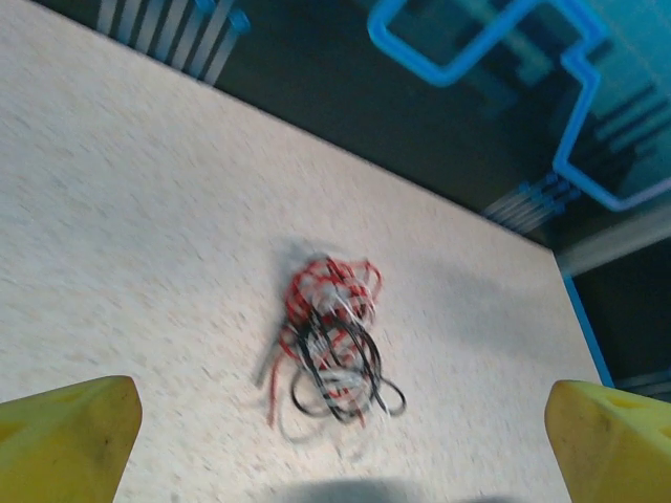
Q: Which one's nearer, the spot at pixel (512, 405) or the spot at pixel (211, 48)?
A: the spot at pixel (211, 48)
Q: Which is further into the scene, the spot at pixel (433, 130) or the spot at pixel (323, 336)?
A: the spot at pixel (433, 130)
Q: Report the point-to-point distance between the spot at pixel (433, 130) and the spot at pixel (113, 350).
A: 46 cm
